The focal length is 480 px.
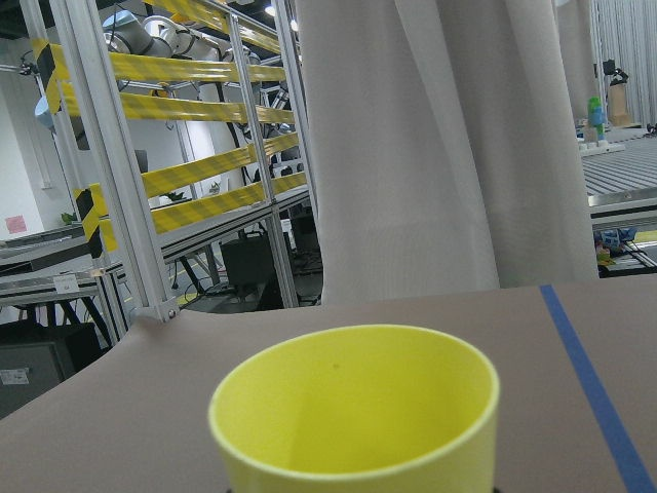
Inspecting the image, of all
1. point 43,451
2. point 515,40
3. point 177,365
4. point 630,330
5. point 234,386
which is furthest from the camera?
point 515,40

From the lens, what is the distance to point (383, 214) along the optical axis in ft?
2.200

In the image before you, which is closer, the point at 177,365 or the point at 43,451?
the point at 43,451

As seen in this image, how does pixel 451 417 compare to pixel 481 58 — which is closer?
pixel 451 417

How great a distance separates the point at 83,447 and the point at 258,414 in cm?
26.1

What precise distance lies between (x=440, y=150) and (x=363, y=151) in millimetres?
104

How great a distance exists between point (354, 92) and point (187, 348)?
0.394 meters

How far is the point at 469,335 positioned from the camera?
14.55 inches

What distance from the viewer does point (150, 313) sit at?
60.6 cm

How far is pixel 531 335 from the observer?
346 millimetres

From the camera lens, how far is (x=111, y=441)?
1.102 feet

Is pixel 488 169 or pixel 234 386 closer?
pixel 234 386

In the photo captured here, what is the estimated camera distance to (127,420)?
1.185ft

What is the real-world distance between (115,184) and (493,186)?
48.0 cm

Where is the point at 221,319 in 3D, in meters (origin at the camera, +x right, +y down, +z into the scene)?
(-0.127, 0.085, 0.564)

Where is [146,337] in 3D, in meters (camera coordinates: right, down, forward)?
(-0.214, 0.104, 0.560)

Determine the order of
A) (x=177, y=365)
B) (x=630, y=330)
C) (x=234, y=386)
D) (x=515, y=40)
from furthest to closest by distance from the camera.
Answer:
1. (x=515, y=40)
2. (x=177, y=365)
3. (x=630, y=330)
4. (x=234, y=386)

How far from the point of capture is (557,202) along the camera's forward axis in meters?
0.618

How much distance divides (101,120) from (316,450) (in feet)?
1.685

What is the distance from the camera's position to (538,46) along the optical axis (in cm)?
58.3

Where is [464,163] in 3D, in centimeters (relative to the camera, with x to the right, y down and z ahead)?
(17.7, -11.1, 62.2)

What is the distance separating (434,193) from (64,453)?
50.3 centimetres

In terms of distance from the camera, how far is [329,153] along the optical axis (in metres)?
0.670
